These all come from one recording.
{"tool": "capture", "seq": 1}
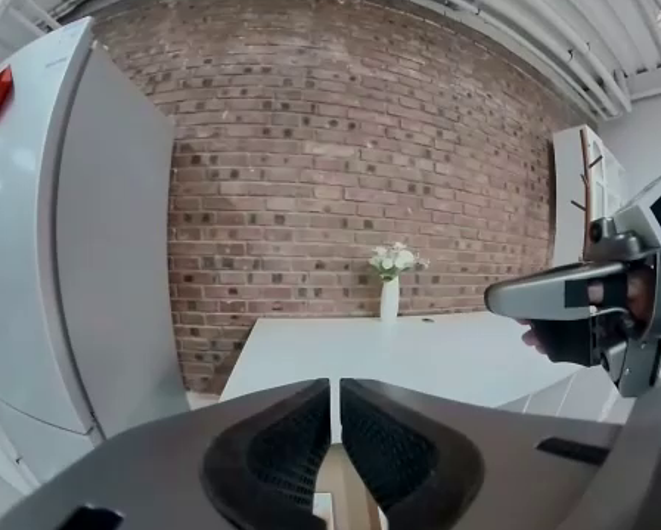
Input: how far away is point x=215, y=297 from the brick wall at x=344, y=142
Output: They're about 84 centimeters apart.
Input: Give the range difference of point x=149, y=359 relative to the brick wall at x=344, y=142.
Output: Roughly -28 centimeters.
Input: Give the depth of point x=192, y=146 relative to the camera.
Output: 77 centimeters or so.
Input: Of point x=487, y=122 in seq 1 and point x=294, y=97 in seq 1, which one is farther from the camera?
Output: Probably point x=487, y=122 in seq 1.
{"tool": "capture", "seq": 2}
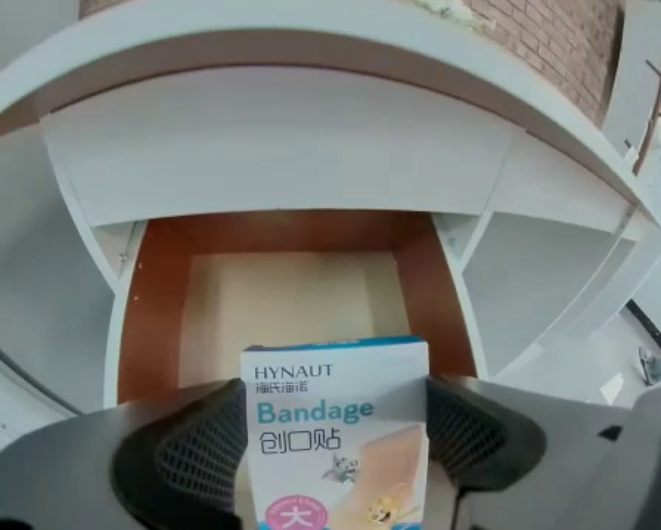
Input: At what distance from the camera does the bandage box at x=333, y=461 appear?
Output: Its depth is about 7 centimeters.
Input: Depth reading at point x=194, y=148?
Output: Looks like 10 centimeters.
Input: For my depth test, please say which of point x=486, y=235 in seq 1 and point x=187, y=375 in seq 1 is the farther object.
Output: I'd go with point x=486, y=235 in seq 1.
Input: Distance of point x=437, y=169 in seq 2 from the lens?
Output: That's 13 centimeters.
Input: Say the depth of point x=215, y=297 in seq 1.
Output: Point x=215, y=297 in seq 1 sits about 86 centimeters away.
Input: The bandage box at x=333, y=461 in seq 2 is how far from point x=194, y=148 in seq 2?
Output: I get 16 centimeters.
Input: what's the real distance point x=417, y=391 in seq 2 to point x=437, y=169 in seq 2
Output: approx 13 centimeters
